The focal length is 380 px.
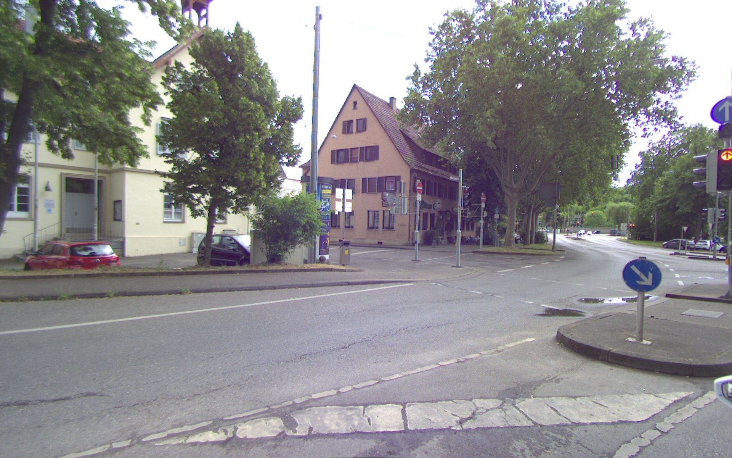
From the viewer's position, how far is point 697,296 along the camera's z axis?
9.10m

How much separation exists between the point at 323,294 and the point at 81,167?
19.9m

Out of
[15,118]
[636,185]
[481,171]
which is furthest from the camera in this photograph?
[636,185]

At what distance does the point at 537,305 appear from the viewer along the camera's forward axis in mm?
7783

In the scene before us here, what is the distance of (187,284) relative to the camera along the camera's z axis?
821 cm

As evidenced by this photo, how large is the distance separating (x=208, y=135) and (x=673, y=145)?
8884 cm

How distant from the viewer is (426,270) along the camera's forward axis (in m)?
13.6

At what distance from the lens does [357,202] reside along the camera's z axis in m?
35.2

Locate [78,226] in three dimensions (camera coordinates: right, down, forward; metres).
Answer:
(-16.64, -0.28, 21.52)

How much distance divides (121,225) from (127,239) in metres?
0.75

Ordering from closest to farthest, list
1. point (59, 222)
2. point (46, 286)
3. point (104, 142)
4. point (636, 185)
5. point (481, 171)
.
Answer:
point (46, 286)
point (104, 142)
point (59, 222)
point (481, 171)
point (636, 185)

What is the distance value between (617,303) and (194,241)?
71.3 ft

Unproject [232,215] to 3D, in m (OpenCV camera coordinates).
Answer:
(-9.13, -1.02, 25.14)

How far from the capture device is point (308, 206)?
13.0 metres

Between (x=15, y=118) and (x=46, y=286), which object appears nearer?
(x=46, y=286)

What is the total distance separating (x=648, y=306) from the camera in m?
7.66

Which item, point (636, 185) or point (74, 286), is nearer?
point (74, 286)

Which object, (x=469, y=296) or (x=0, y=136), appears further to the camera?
(x=0, y=136)

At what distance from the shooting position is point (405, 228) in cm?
3252

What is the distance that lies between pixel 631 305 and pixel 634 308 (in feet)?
1.49

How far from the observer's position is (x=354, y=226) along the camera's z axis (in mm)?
35448

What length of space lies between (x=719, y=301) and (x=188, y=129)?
43.3 ft

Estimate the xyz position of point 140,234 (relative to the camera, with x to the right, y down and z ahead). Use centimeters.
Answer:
(-1269, 17, 2090)
